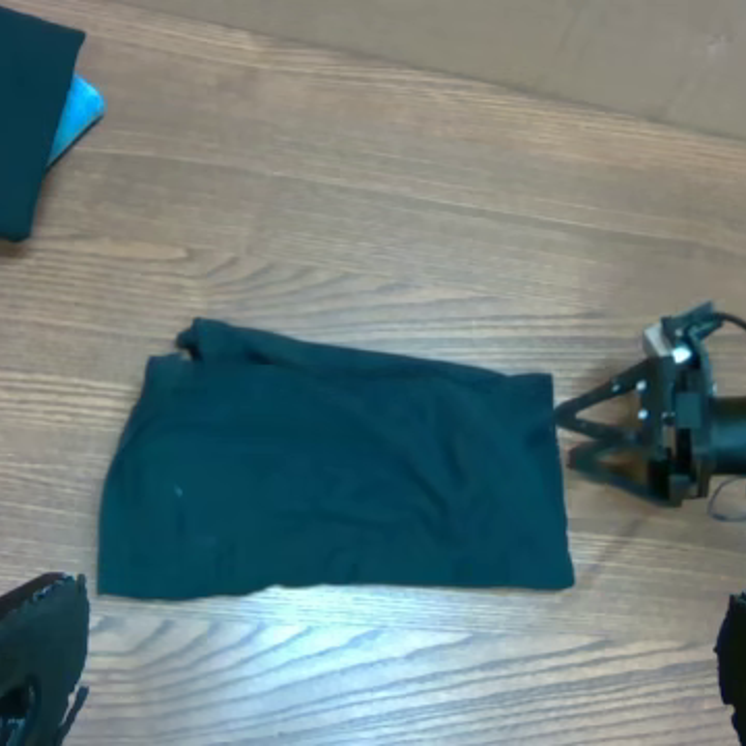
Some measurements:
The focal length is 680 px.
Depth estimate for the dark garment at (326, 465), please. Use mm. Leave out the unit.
500
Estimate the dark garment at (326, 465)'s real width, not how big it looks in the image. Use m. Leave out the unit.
0.180
